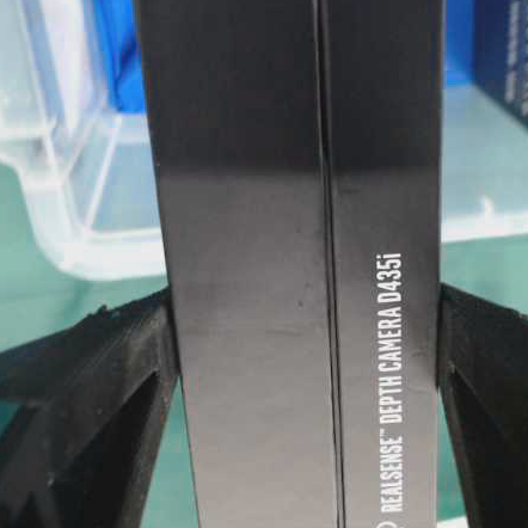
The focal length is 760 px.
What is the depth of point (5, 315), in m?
0.474
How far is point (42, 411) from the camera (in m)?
0.096
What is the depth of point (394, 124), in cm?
13.6
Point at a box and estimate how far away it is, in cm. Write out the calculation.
Position in the image: (302, 292)
Endpoints: (166, 264), (437, 264)
Apparent size = 437 - 166 = 271 px
Real size ≈ 5.2 cm
Distance = focal length * real size / apparent size = 760 * 5.2 / 271 = 14.6 cm
